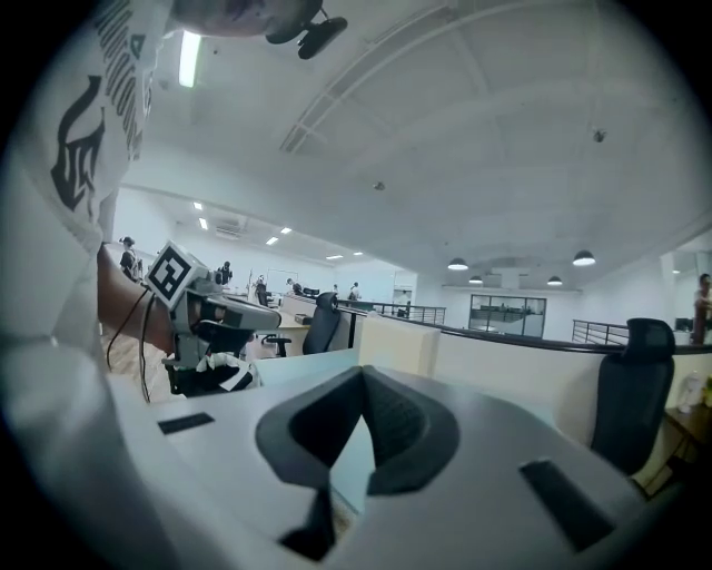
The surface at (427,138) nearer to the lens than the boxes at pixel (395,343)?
No
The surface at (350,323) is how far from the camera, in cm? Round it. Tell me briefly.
In camera coordinates, the surface at (350,323) has a depth of 140 centimeters.
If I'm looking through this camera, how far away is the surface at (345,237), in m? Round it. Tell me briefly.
The surface at (345,237) lies at roughly 3.40 meters from the camera.
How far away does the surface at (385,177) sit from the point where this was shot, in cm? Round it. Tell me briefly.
Measured from the camera, the surface at (385,177) is 310 centimeters away.
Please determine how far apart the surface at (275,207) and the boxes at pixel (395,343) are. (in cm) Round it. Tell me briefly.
The surface at (275,207) and the boxes at pixel (395,343) are 281 centimeters apart.
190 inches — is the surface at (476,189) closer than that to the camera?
Yes
